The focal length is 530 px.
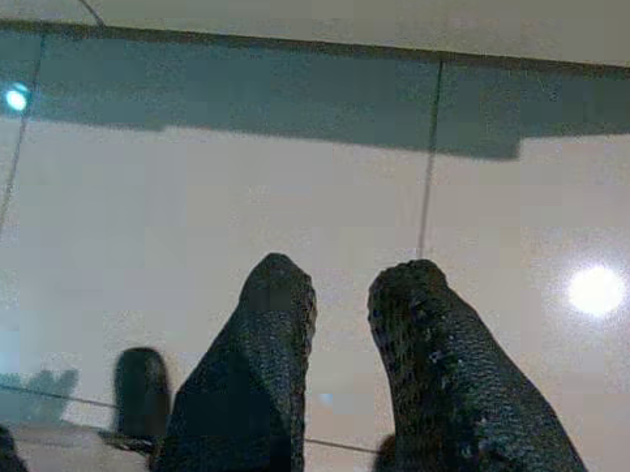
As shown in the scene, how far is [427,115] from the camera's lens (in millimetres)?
673

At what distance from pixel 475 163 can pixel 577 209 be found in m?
0.133

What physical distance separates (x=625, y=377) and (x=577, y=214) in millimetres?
196

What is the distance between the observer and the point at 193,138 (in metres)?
0.701

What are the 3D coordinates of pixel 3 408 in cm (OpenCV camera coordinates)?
(-40.1, 22.2, 67.3)

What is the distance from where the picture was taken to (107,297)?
67.8 centimetres

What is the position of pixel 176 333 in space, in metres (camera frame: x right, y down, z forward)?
(-0.173, 0.122, 0.660)

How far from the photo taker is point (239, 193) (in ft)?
2.242

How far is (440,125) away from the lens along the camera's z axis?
669mm

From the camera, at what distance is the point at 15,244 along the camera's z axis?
2.314 feet

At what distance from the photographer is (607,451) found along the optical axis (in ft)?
1.953

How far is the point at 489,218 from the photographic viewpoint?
646 mm

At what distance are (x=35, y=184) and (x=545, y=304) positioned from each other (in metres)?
0.677

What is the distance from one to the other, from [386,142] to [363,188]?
0.066 m

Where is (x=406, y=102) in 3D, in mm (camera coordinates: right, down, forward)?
(117, -171, 678)

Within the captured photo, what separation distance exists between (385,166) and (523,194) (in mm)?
172

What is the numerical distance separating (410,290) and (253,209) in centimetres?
60.0

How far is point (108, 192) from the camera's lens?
0.703 metres
